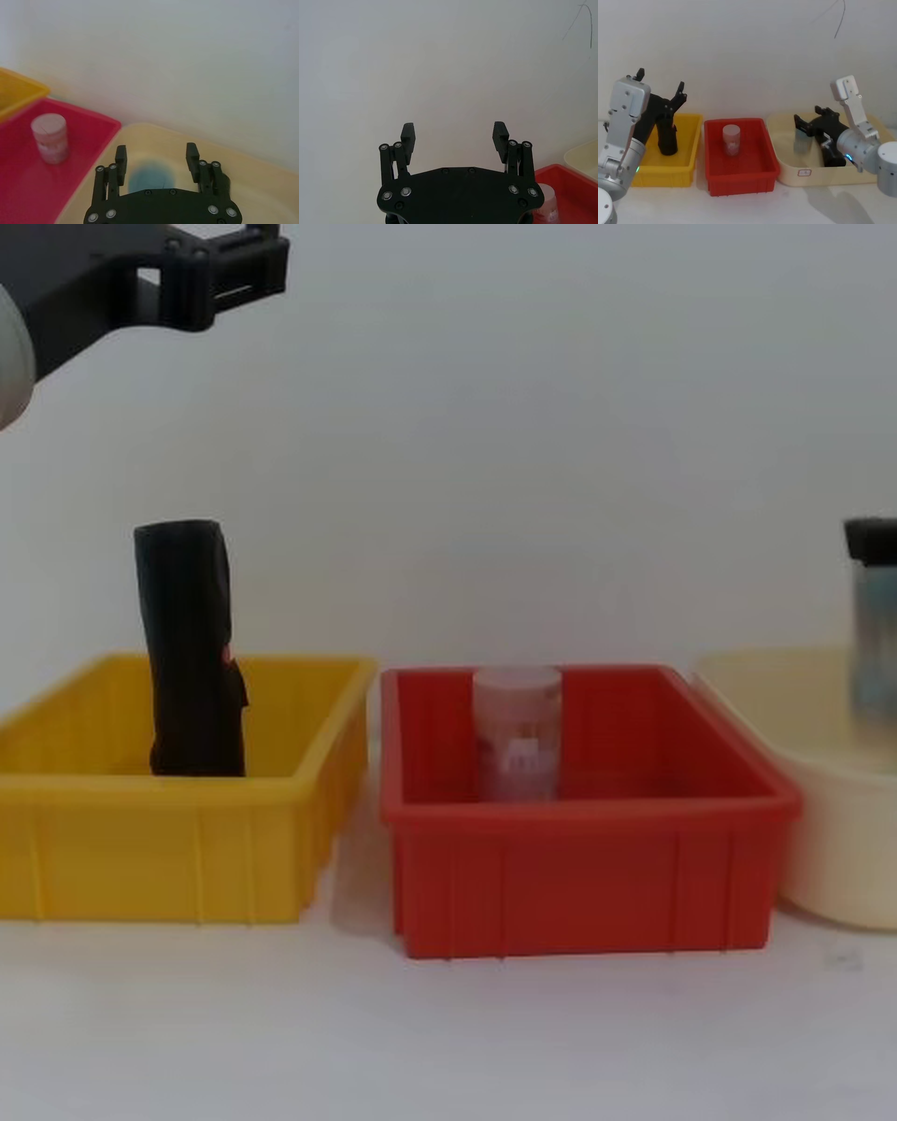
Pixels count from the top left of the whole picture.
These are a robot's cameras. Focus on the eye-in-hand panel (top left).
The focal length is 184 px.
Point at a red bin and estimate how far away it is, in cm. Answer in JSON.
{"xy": [28, 186], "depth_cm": 28.6}
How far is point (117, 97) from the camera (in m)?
0.408
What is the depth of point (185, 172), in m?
0.357
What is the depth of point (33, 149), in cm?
33.9
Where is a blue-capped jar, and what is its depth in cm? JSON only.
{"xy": [149, 176], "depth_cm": 33.8}
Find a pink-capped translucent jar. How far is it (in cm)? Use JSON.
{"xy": [50, 138], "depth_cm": 28.1}
